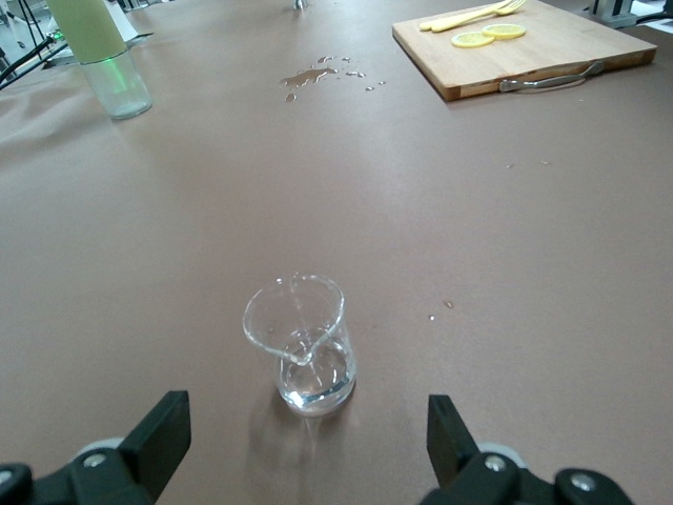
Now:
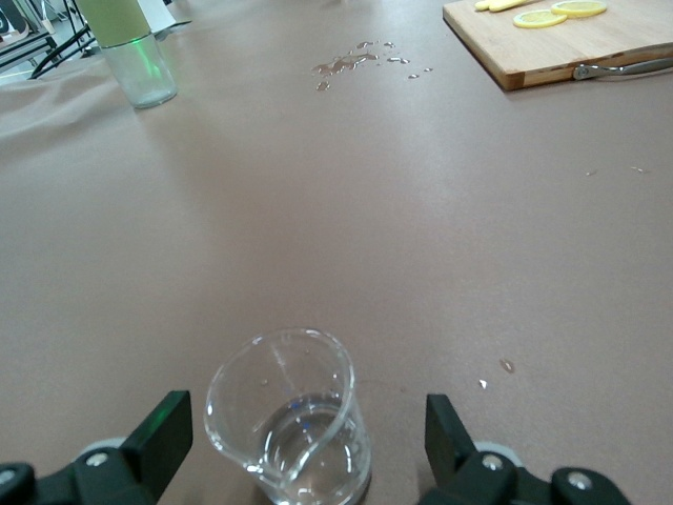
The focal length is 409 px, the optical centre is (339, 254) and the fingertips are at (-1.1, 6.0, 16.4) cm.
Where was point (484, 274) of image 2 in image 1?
[431, 243]
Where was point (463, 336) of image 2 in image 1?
[416, 286]
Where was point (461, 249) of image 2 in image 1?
[413, 227]
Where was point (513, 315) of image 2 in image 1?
[452, 270]
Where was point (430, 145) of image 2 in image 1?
[386, 147]
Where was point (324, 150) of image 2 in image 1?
[297, 154]
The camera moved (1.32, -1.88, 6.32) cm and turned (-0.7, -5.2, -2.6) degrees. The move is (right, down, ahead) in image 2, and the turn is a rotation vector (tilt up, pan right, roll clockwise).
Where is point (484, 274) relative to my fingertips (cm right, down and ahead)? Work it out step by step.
Same point in image 1: (431, 243)
Lens distortion: small
With the camera's turn undone = (431, 243) rotated by (0.7, 5.2, 2.6) degrees = (471, 243)
Parallax in y = 243 - 274 = -31 px
Pixels from centre = 243 - 254 = -11 px
Depth = (focal length · move down - pixels from centre · move ahead) / parallax = (409 · (-1.88) - (-11) · 6.32) / (-31) = (-768.92 - (-69.52)) / (-31) = -699.4 / (-31) = 22.6 cm
Right of the camera = (x - centre x) · depth / focal length = (484 - 339) · 22.6 / 409 = 8.0 cm
Down from the camera = (y - centre y) · depth / focal length = (274 - 254) · 22.6 / 409 = 1.1 cm
Offset = (right, down, depth) - fingertips = (8.0, 1.1, 22.6) - (-1.1, 6.0, 16.4) = (9.1, -4.9, 6.2) cm
Between the fingers? no
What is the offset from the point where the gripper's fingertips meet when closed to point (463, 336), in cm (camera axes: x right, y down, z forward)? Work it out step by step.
Same point in image 1: (416, 286)
Lens distortion: small
With the camera's turn undone = (416, 286) rotated by (0.7, 5.2, 2.6) degrees = (454, 286)
Parallax in y = 286 - 336 = -50 px
Pixels from centre = 286 - 254 = 32 px
Depth = (focal length · move down - pixels from centre · move ahead) / parallax = (409 · (-1.88) - 32 · 6.32) / (-50) = (-768.92 - 202.24) / (-50) = -971.16 / (-50) = 19.4 cm
Right of the camera = (x - centre x) · depth / focal length = (463 - 339) · 19.4 / 409 = 5.9 cm
Down from the camera = (y - centre y) · depth / focal length = (336 - 254) · 19.4 / 409 = 3.9 cm
Offset = (right, down, depth) - fingertips = (5.9, 3.9, 19.4) - (-1.1, 6.0, 16.4) = (7.0, -2.1, 3.0) cm
Between the fingers? no
